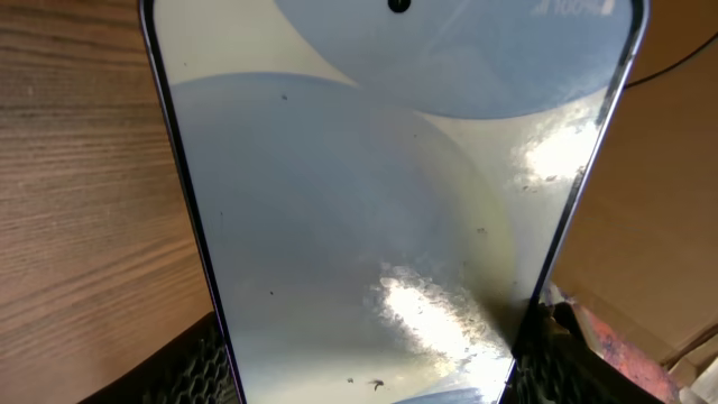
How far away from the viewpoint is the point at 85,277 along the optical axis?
0.201 m

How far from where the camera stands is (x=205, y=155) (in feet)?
0.213

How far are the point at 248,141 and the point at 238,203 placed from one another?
13mm

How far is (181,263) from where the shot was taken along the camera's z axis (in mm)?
244

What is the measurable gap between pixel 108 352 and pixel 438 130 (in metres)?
0.288

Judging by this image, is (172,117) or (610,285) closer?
(172,117)

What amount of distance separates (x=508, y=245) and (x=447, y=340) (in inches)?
1.13

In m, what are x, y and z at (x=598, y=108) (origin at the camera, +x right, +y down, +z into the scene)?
(0.042, -0.017, 0.063)

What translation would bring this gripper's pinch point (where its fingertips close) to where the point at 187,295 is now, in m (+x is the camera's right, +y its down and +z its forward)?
(-0.127, 0.035, 0.174)

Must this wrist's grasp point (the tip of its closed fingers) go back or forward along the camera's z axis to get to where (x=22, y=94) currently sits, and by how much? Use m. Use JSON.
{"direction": "forward", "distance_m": 0.040}

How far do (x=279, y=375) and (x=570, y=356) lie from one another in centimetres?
6.6

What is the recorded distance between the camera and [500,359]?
2.71 inches

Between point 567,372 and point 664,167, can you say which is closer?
point 567,372

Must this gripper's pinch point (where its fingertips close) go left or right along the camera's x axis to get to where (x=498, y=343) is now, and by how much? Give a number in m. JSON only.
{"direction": "right", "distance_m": 0.034}

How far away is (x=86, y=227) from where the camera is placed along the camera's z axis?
0.600 ft

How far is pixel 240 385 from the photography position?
8.6 cm

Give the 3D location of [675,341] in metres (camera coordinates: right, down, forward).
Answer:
(0.609, 0.268, 0.696)

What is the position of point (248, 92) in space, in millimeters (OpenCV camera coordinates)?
(-19, -18, 60)

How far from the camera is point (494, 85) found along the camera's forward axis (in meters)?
0.060

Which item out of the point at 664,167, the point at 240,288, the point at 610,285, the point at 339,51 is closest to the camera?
the point at 339,51

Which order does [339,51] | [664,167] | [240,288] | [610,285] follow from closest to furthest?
[339,51], [240,288], [664,167], [610,285]

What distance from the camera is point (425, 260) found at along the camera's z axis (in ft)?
0.250

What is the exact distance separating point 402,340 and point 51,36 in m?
0.159

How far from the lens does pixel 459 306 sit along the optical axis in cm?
8.2

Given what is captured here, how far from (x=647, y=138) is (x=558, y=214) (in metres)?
0.775

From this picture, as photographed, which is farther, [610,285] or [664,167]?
[610,285]

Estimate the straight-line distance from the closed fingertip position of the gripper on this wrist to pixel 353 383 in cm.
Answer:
1.3
